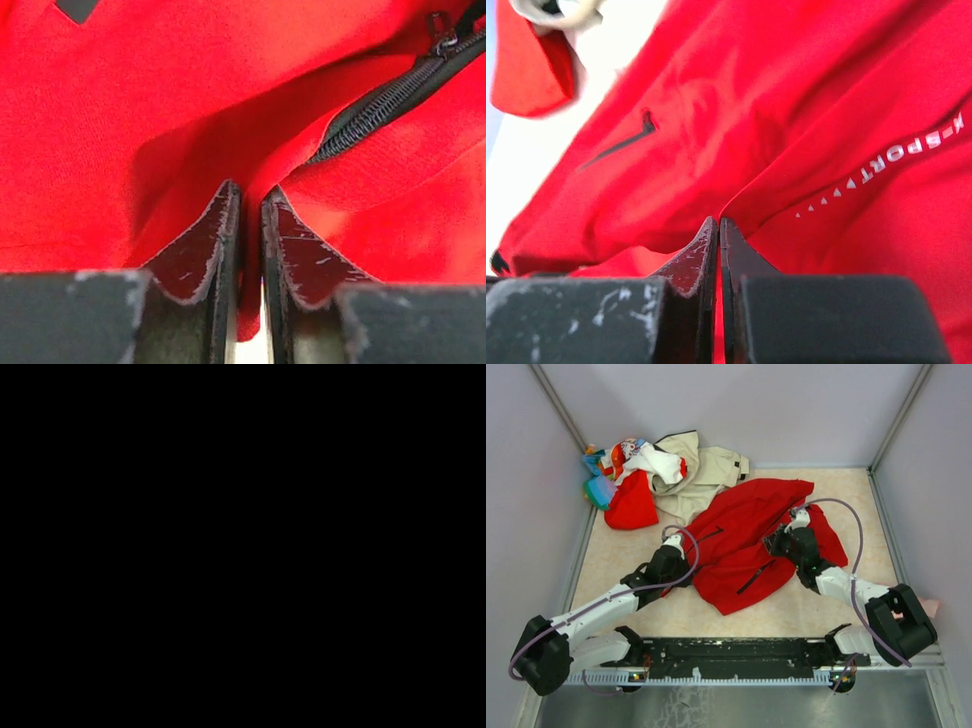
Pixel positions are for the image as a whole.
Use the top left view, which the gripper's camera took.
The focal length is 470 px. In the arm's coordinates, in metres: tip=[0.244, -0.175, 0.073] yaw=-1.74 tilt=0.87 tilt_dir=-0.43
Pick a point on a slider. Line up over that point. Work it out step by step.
Slider: at (442, 31)
Going straight down, the gripper lands at: (252, 194)
Error right in the picture ≈ 0.077 m
Error up in the picture ≈ 0.056 m
Picture right, in the arm's axes = (cos(yaw), sin(yaw)) = (cos(-1.74), sin(-1.74)) = (-0.168, -0.986)
Picture up, in the arm's axes = (-sin(yaw), cos(yaw)) = (0.986, -0.168)
Move = error right × picture right + error up × picture up = 0.077 × (-0.168, -0.986) + 0.056 × (0.986, -0.168) = (0.042, -0.085) m
New position = tip + move = (0.244, -0.175) + (0.042, -0.085) = (0.286, -0.260) m
Distance to move = √(0.042² + (-0.085)²) = 0.095 m
Lined up before the move (within 0.02 m)? 0.095 ≥ 0.02, so no
